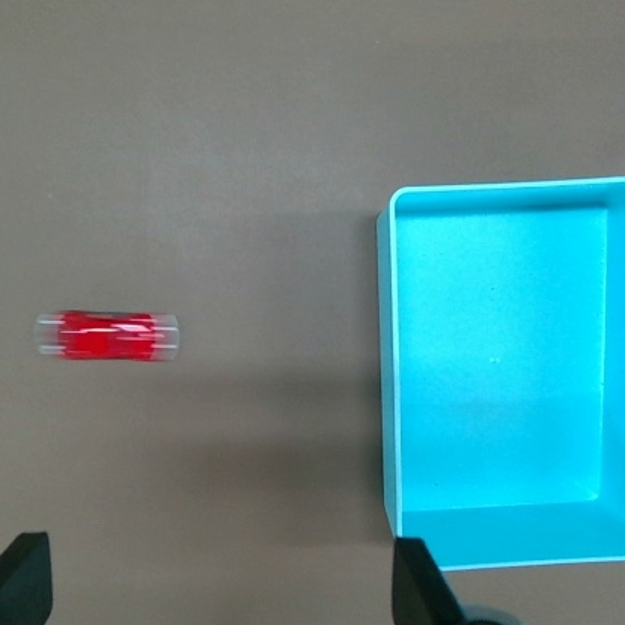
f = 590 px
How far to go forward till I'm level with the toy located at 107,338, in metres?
0.407 metres.
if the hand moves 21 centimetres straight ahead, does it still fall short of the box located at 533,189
Yes.
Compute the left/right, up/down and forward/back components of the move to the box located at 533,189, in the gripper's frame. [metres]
Right: 0.230 metres, up: 0.145 metres and forward: 0.320 metres.
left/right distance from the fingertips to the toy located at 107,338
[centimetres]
Left: 13.9 centimetres.
